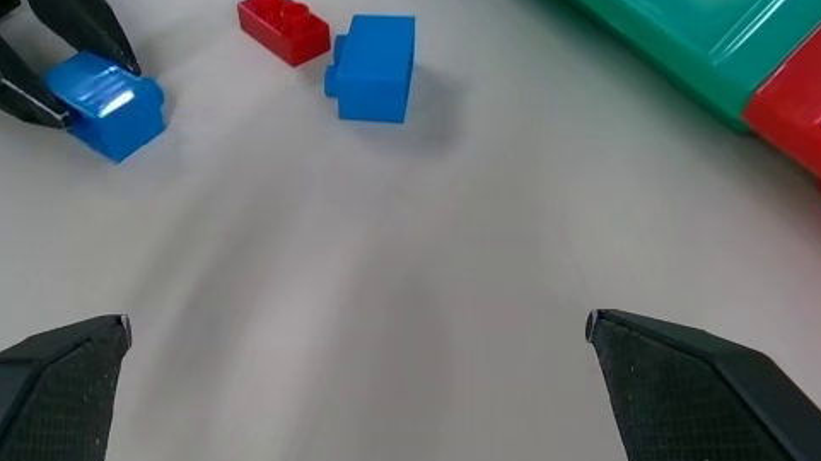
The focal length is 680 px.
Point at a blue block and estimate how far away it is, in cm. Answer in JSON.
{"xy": [367, 77], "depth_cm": 19.2}
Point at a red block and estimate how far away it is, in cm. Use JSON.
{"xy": [280, 24], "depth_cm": 22.4}
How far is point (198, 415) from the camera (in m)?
0.150
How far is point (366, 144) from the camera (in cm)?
20.2
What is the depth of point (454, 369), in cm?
15.1
